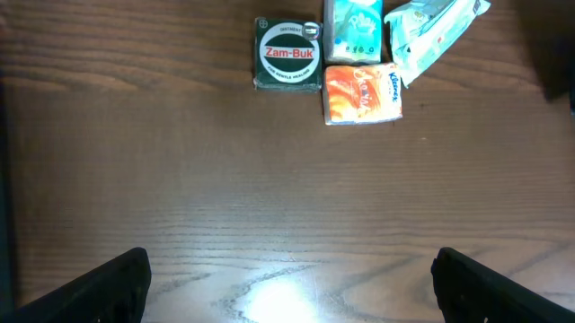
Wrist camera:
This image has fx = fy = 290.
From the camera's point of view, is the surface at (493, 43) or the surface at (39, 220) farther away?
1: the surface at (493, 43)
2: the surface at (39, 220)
1
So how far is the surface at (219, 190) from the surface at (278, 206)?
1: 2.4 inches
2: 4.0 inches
1
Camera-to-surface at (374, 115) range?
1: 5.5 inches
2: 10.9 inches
2
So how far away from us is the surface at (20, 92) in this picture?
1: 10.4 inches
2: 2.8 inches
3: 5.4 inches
1
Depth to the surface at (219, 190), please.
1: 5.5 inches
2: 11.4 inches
2
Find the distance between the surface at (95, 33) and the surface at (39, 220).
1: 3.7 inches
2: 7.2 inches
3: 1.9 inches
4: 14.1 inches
2
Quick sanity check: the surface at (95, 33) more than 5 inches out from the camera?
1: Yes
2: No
1
